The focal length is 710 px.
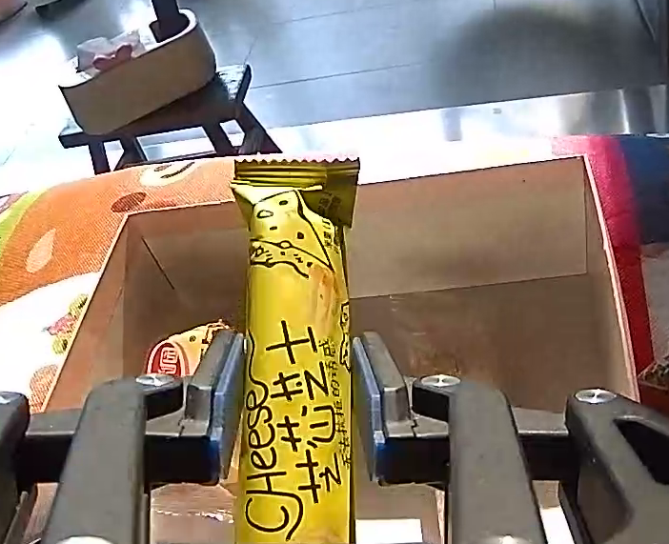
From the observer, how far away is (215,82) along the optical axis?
1091 millimetres

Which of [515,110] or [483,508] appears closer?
[483,508]

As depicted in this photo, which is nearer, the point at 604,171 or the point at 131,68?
the point at 604,171

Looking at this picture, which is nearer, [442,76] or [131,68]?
[131,68]

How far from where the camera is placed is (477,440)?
83mm

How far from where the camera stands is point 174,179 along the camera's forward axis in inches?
16.38

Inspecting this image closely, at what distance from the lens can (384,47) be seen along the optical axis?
1.53 meters

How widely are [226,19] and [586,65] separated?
3.279ft

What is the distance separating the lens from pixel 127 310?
29.6 centimetres

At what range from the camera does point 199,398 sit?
0.10 meters

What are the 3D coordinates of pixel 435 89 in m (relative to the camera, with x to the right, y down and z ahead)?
(0.206, -0.363, 1.384)

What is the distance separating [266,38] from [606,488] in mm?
1745

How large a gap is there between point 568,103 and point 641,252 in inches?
41.19

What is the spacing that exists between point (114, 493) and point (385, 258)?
235 millimetres

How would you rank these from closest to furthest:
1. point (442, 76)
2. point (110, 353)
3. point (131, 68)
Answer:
point (110, 353) < point (131, 68) < point (442, 76)

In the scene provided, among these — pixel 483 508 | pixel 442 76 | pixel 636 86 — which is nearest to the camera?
pixel 483 508

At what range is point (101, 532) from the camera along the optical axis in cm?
6.4

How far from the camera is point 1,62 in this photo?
2120 mm

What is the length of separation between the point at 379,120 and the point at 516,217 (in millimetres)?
1128

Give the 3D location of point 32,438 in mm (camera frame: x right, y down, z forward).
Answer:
(-40, 23, 87)

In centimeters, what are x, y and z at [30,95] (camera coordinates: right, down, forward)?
(-87.5, -49.2, 187.0)

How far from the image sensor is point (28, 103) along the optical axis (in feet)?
6.03

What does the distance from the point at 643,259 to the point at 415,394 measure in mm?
225
